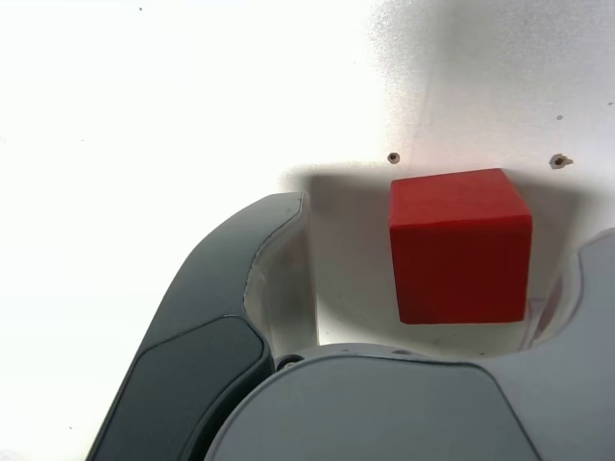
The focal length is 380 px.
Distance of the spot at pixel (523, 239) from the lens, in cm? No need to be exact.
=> 11 cm
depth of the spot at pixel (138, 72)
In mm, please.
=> 148 mm
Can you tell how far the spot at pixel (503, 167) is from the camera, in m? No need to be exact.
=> 0.14 m
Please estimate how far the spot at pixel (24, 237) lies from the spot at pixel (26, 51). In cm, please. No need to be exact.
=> 10 cm
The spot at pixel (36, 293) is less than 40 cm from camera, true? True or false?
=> true
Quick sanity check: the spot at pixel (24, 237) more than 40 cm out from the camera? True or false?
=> false
